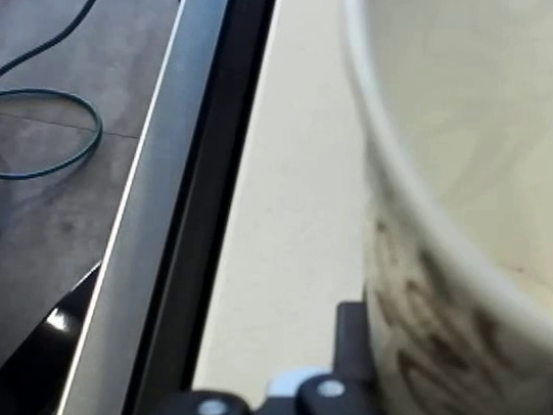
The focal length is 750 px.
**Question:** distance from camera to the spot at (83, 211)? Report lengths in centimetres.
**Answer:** The depth is 116.5 centimetres.

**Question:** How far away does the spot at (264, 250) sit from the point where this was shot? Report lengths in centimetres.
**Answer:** The camera is 20.2 centimetres from the spot at (264, 250).

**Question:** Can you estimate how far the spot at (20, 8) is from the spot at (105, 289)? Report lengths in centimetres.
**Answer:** I get 124.3 centimetres.

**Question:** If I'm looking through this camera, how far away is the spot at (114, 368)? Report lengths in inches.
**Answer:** The spot at (114, 368) sits about 8.9 inches away.

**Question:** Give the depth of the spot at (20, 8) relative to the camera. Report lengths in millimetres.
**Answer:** 1370 millimetres or so.

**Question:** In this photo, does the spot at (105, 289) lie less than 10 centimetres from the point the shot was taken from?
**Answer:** No

